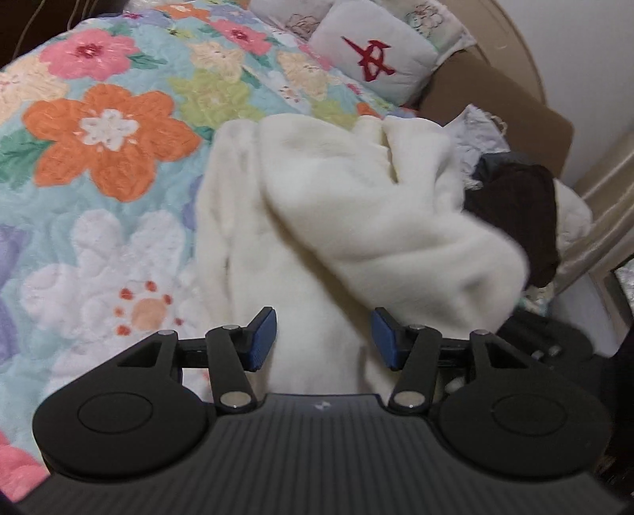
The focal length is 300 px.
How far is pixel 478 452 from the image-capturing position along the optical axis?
0.04 meters

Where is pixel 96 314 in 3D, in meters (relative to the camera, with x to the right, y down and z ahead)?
(-0.139, 0.042, 0.142)

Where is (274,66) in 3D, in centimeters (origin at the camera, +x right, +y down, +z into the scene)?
(-9.2, -36.5, 51.3)

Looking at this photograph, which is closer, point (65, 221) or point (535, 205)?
point (65, 221)

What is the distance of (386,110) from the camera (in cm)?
70.4

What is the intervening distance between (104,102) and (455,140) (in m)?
0.82

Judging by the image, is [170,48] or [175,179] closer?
[175,179]

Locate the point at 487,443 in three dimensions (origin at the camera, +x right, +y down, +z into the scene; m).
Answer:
(0.034, 0.040, 0.043)

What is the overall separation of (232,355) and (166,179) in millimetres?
208

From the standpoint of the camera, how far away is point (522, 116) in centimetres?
75.0

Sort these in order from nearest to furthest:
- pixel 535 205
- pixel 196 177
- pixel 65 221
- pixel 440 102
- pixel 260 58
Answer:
pixel 65 221
pixel 196 177
pixel 260 58
pixel 535 205
pixel 440 102

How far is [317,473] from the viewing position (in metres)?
0.04

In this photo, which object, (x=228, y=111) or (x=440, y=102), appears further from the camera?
(x=440, y=102)

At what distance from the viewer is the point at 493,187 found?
0.60m

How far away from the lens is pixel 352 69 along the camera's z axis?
27.72 inches

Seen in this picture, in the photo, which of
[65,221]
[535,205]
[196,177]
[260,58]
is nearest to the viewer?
[65,221]

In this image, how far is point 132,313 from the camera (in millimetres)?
160

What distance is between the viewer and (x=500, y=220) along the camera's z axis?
1.901ft

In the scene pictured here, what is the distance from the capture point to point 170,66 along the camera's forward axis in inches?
12.52

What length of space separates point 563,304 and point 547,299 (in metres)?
0.06

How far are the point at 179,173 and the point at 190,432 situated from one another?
245 mm

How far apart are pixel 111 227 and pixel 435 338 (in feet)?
0.70

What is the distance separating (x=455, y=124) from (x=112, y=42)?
0.86 metres
